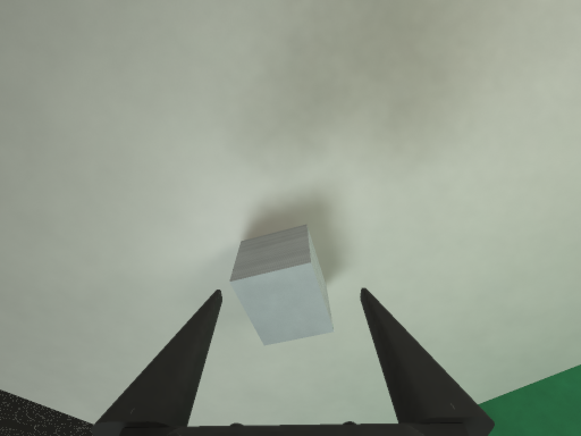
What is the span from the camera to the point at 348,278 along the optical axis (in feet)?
0.845

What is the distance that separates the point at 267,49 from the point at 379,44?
70mm

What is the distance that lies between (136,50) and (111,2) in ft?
0.081

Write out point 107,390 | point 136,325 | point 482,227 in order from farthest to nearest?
1. point 107,390
2. point 136,325
3. point 482,227

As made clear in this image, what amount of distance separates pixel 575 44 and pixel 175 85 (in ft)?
0.836

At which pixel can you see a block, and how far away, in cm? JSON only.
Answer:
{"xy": [281, 286], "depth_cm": 19.3}

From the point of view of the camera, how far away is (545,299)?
27.2 centimetres

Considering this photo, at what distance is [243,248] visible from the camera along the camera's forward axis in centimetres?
22.5

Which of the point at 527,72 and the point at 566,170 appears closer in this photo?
the point at 527,72

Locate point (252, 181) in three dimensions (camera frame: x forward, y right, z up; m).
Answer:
(0.208, -0.030, 0.029)

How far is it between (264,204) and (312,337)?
173mm

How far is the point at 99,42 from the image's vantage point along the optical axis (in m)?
0.164

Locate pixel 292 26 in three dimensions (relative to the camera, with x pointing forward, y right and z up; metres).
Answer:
(0.160, 0.001, 0.116)

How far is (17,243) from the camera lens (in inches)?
9.31

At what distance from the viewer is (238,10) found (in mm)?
157

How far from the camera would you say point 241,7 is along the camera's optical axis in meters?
0.156

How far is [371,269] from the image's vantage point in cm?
25.2

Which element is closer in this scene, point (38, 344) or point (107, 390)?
point (38, 344)
